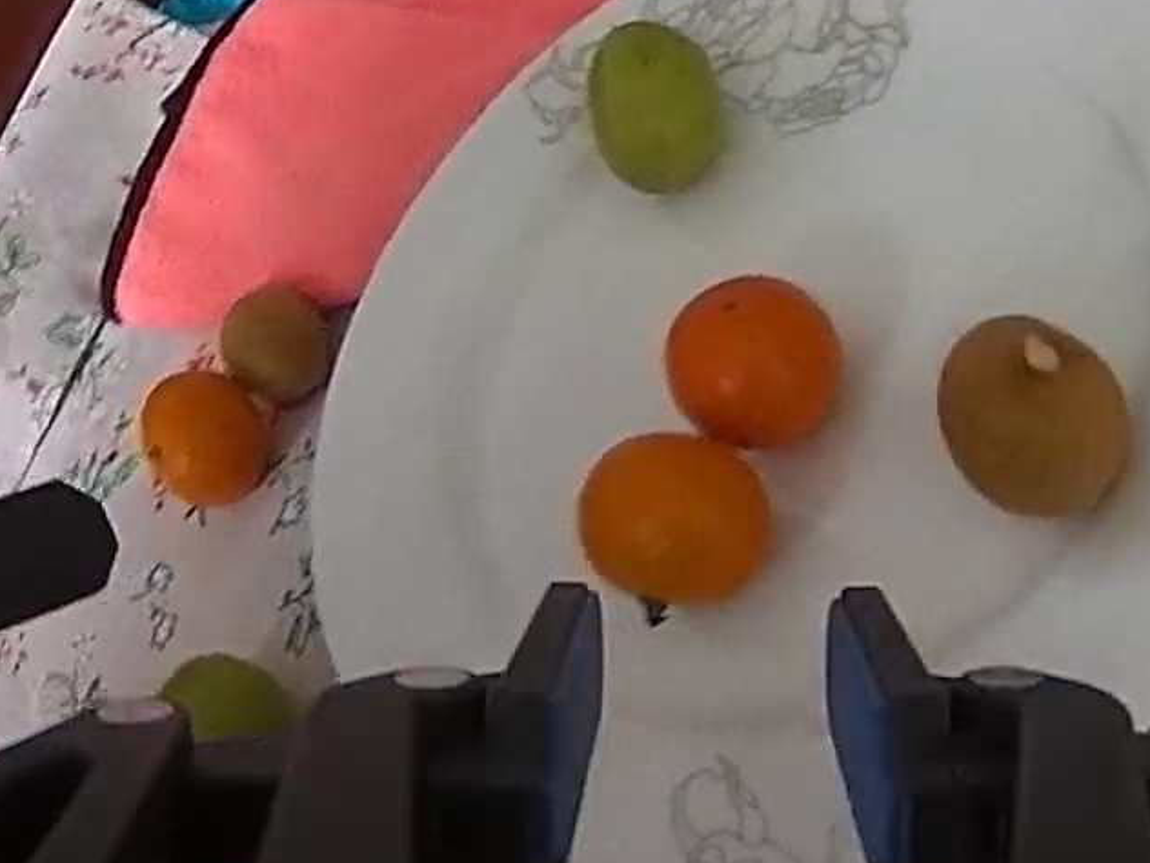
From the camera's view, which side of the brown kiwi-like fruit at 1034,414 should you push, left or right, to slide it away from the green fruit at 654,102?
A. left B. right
A. left
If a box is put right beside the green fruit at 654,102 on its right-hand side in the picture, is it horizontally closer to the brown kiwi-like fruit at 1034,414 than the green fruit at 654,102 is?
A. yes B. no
A. yes
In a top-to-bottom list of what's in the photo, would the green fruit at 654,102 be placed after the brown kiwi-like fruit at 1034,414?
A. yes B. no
B. no
